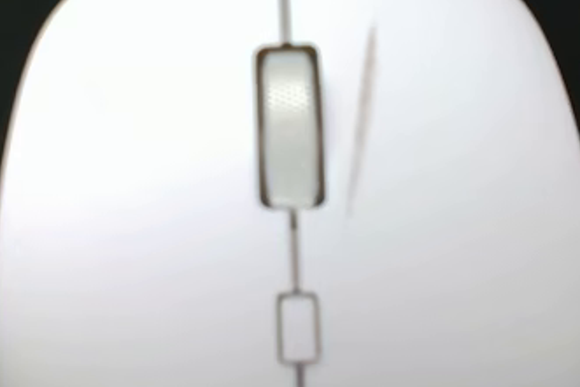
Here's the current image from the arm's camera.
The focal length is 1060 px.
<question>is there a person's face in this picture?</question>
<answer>no, there isn't one</answer>
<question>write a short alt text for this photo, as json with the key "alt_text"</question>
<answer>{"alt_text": "blurry close-up of a white computer mouse with a grey scroll wheel against a dark background"}</answer>
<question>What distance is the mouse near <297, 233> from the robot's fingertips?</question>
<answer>2.6 centimeters</answer>
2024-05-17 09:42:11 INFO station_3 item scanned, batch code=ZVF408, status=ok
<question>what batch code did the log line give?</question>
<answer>the batch code in the log is ZVF408.</answer>
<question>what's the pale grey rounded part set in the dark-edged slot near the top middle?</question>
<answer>it's a scroll wheel.</answer>
